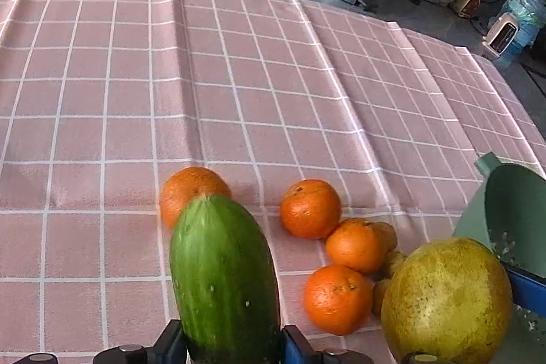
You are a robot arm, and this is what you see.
### width of the orange at (338,295), in inches? Just the number.
1.8

### Distance of the cucumber from the lens, in inches? Just the number.
4.6

